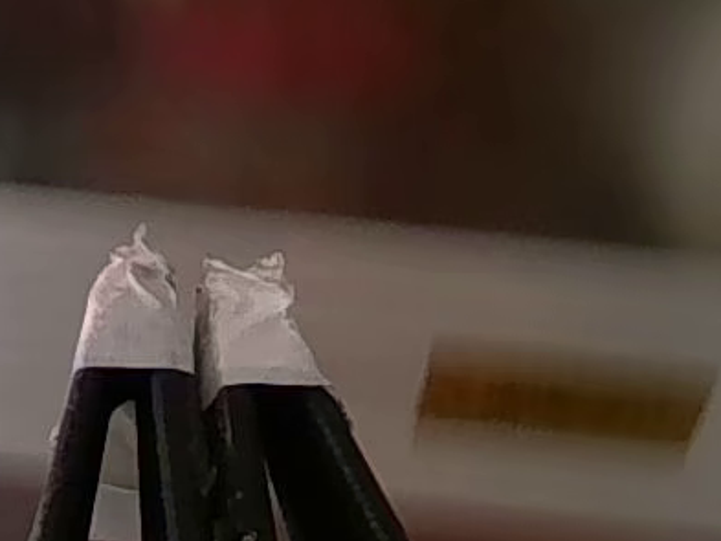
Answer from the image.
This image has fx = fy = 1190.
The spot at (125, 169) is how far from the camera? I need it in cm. I'd say 35.8 cm.
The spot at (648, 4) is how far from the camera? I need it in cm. I'd say 34.8 cm.
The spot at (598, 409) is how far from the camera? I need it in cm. I'd say 40.9 cm.
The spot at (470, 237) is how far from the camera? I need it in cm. I'd say 37.7 cm.
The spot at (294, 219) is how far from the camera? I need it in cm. I'd say 36.9 cm.
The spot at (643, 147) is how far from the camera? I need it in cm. I'd say 36.9 cm.
